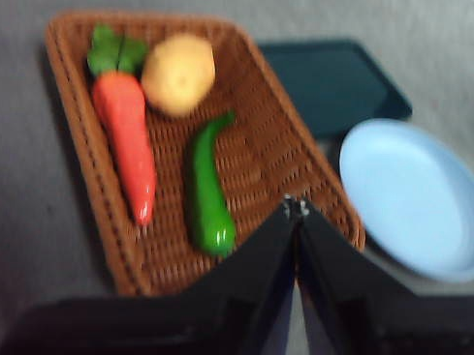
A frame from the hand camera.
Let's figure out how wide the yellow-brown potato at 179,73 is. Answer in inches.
Close to 2.6 in.
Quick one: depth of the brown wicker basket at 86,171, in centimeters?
Somewhere near 29.9 cm.
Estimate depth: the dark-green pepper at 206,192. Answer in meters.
It's roughly 0.344 m from the lens.
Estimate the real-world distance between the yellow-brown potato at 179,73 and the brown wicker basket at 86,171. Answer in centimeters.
~11.9 cm
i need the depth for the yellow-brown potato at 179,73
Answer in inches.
Roughly 15.0 in from the viewpoint.
